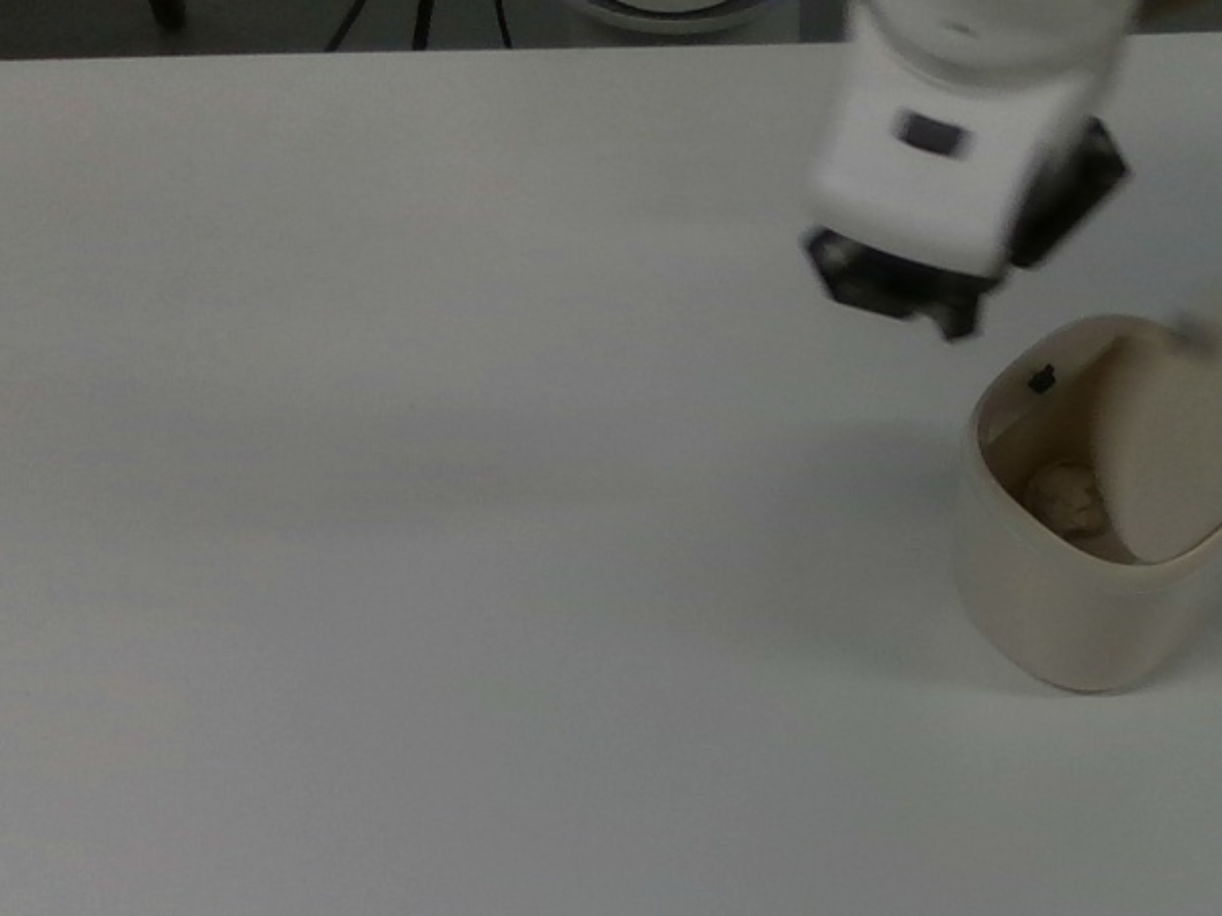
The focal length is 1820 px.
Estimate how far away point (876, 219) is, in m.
0.559
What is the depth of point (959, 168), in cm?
55.5
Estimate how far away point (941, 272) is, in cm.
70.5
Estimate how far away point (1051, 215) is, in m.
0.713
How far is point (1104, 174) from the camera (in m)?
0.693
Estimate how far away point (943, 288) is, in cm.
71.3
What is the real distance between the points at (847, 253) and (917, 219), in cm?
12.6
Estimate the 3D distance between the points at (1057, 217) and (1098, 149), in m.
0.031
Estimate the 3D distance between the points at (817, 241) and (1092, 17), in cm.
17.3
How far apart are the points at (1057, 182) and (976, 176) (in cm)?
8.8
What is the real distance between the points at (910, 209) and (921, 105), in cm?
3.2
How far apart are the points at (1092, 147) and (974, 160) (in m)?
0.154
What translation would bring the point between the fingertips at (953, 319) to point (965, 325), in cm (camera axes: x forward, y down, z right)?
-1.5, 0.6, 0.4
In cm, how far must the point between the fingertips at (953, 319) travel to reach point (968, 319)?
1.9
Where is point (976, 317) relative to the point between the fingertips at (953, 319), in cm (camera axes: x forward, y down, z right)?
-2.1, 0.4, 0.8
